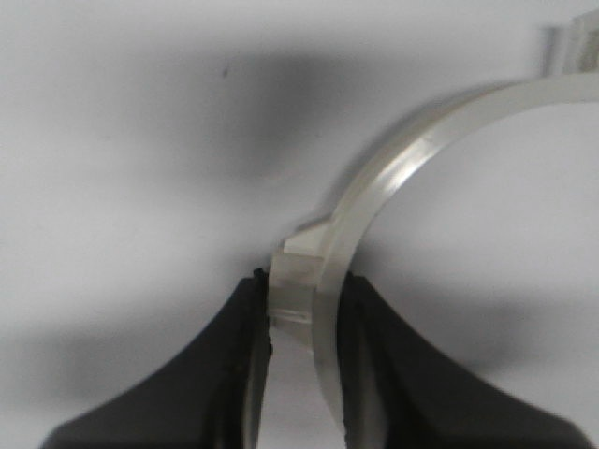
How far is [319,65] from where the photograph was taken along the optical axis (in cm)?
12.0

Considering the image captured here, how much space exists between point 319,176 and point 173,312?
54 mm

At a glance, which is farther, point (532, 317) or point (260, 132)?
point (532, 317)

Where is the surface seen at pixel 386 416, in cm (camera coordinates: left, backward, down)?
(-1.4, -7.4, 3.4)

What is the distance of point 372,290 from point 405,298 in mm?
28

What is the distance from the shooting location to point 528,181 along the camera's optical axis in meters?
0.13

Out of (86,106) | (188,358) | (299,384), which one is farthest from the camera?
(299,384)

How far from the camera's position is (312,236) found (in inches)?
4.60

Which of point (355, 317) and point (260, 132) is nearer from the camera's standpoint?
point (355, 317)

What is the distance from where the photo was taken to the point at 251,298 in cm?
10.6

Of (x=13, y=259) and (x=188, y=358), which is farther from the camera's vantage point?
(x=13, y=259)

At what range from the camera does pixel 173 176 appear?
119 mm

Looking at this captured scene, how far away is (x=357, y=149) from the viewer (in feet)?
0.41

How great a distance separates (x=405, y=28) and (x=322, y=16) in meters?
0.02

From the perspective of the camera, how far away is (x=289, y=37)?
0.387 feet

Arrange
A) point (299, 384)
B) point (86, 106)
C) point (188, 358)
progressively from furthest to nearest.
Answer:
1. point (299, 384)
2. point (86, 106)
3. point (188, 358)

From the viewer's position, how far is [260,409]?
109 mm

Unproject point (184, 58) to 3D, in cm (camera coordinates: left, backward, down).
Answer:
(2.9, -11.5, -3.6)

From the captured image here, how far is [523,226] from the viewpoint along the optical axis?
5.38 inches

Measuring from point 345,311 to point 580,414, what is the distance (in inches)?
3.97

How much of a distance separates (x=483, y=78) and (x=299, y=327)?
8.4 cm

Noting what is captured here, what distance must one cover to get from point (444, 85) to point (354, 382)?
0.08 m

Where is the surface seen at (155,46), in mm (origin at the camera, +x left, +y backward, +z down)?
(35, -113, -39)
